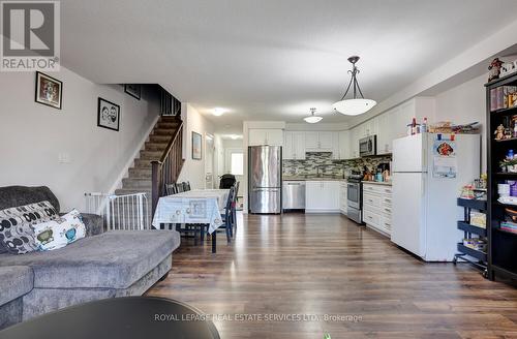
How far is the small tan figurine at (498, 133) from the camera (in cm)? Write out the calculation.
Edge pixels: (499, 124), (499, 140)
Real span ≈ 15.5 cm
Apparent span = 140 − 124 = 16 px
Focal length ≈ 270 px
Distance = focal length × real span / apparent span = 270 × 15.5 / 16 = 261.6 cm
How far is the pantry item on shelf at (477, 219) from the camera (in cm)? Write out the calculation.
Edge pixels: (477, 211), (477, 227)
Real span ≈ 17.1 cm
Apparent span = 227 − 211 = 16 px
Distance = focal length × real span / apparent span = 270 × 17.1 / 16 = 288.6 cm
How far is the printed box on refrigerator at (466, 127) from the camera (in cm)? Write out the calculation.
Edge pixels: (451, 128), (480, 127)
Real span ≈ 35.7 cm
Apparent span = √((480 − 451)² + (128 − 127)²) = 29 px
Distance = focal length × real span / apparent span = 270 × 35.7 / 29 = 332.4 cm
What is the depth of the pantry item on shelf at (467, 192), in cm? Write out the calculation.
Edge pixels: (467, 184), (467, 198)
Real span ≈ 16.9 cm
Apparent span = 198 − 184 = 14 px
Distance = focal length × real span / apparent span = 270 × 16.9 / 14 = 325.9 cm
